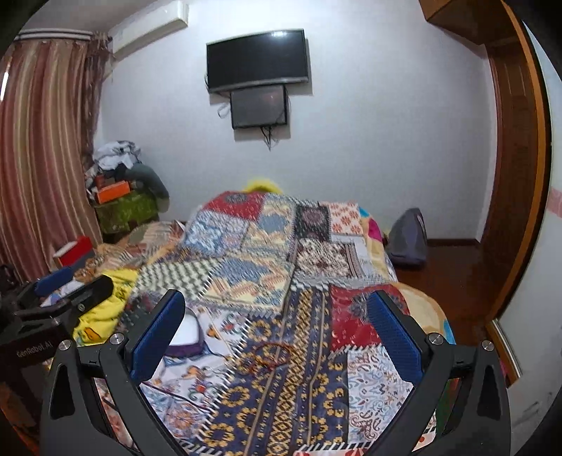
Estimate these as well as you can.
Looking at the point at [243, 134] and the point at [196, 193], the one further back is the point at [196, 193].
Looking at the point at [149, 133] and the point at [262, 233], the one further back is the point at [149, 133].
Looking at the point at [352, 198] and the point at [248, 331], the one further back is the point at [352, 198].
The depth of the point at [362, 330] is 0.30 m.
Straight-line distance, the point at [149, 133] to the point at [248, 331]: 1.91 m.
